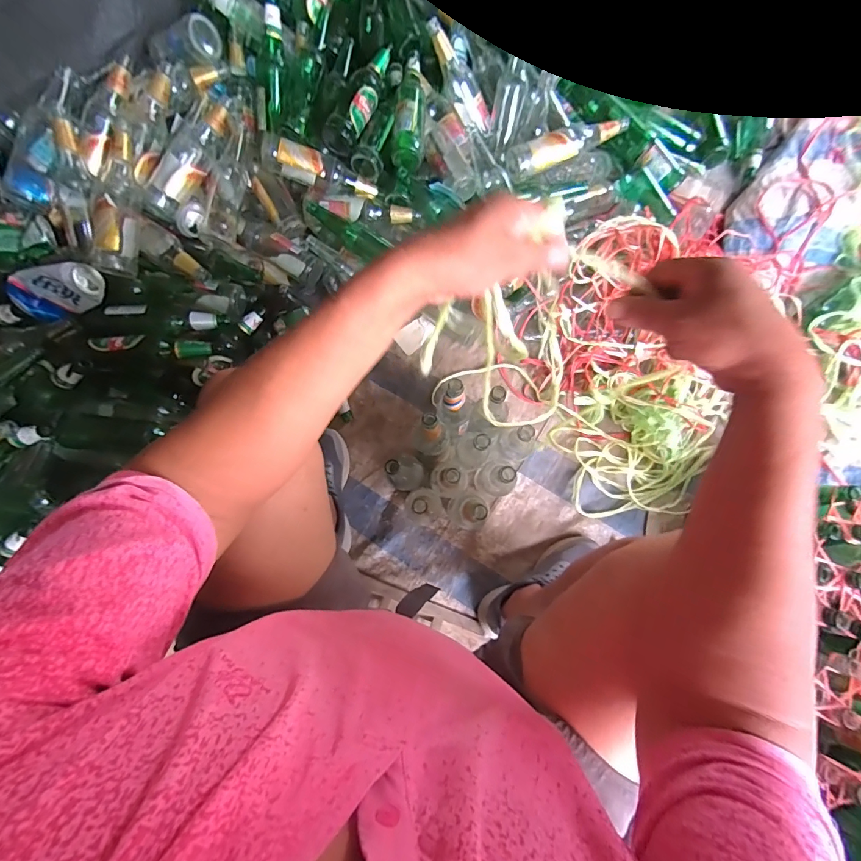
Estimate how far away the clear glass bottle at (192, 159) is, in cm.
80.1
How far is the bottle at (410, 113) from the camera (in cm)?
84.6
